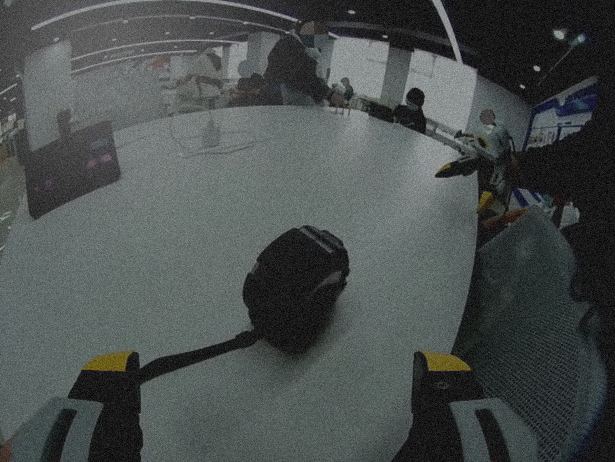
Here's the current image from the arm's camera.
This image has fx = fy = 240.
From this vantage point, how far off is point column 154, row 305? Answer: 18.0 centimeters
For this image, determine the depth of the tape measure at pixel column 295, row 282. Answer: 14.7 centimeters
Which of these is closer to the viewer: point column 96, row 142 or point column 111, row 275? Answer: point column 111, row 275
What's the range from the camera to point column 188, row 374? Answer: 13.9 centimeters
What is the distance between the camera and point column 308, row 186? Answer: 42.8 centimeters
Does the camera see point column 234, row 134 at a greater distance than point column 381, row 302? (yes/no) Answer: yes
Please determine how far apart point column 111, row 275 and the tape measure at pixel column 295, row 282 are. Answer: 21.4 centimeters
